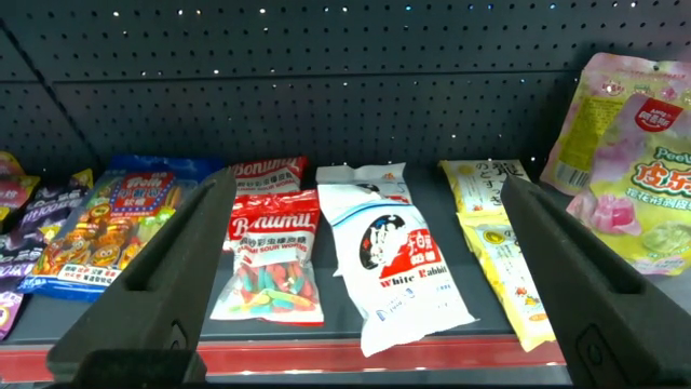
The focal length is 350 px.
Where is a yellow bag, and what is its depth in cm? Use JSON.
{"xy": [488, 232], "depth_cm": 47.6}
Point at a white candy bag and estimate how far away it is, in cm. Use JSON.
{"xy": [404, 293], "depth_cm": 39.3}
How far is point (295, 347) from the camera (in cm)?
39.8
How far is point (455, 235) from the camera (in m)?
0.50
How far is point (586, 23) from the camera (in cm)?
43.6
